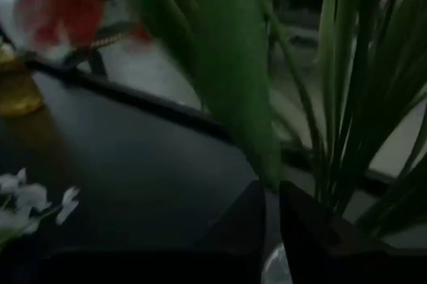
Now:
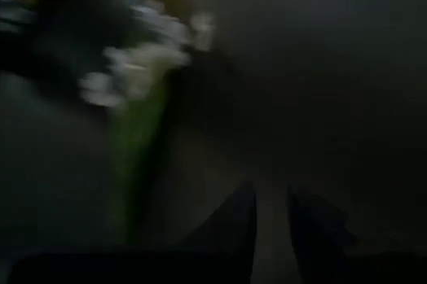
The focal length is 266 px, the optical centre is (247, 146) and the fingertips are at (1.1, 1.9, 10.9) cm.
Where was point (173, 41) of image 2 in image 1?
[25, 208]
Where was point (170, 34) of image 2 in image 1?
[25, 201]
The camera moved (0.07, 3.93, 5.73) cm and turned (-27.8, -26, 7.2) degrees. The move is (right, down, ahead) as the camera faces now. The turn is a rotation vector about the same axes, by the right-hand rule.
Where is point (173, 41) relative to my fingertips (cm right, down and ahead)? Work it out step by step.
In image 1: (25, 208)
Lens distortion: small
Without the rotation = (25, 208) rotated by (27.8, 26, -7.2) degrees = (183, 91)
Parallax in y = 91 - 41 = 50 px
Pixels from centre = 91 - 146 = -55 px
Depth = (focal length × move down - pixels from centre × move ahead) / parallax = (266 × 3.93 - (-55) × 5.73) / 50 = (1045.38 - (-315.15)) / 50 = 1360.53 / 50 = 27.2 cm
Right of the camera = (x - centre x) × depth / focal length = (173 - 247) × 27.2 / 266 = -7.6 cm
Down from the camera = (y - centre y) × depth / focal length = (41 - 146) × 27.2 / 266 = -10.7 cm
Offset = (right, down, depth) - fingertips = (-7.6, -10.7, 27.2) - (1.1, 1.9, 10.9) = (-8.7, -12.6, 16.3) cm
Would closing now pinch that exact spot? no
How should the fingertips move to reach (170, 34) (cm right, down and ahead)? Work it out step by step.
In image 1: (25, 201)
Lens distortion: small
Without the rotation = (25, 201) rotated by (27.8, 26, -7.2) degrees = (181, 85)
Parallax in y = 85 - 34 = 51 px
Pixels from centre = 85 - 146 = -61 px
Depth = (focal length × move down - pixels from centre × move ahead) / parallax = (266 × 3.93 - (-61) × 5.73) / 51 = (1045.38 - (-349.53)) / 51 = 1394.91 / 51 = 27.4 cm
Right of the camera = (x - centre x) × depth / focal length = (170 - 247) × 27.4 / 266 = -7.9 cm
Down from the camera = (y - centre y) × depth / focal length = (34 - 146) × 27.4 / 266 = -11.5 cm
Offset = (right, down, depth) - fingertips = (-7.9, -11.5, 27.4) - (1.1, 1.9, 10.9) = (-9.0, -13.4, 16.5) cm
Would closing now pinch that exact spot? no
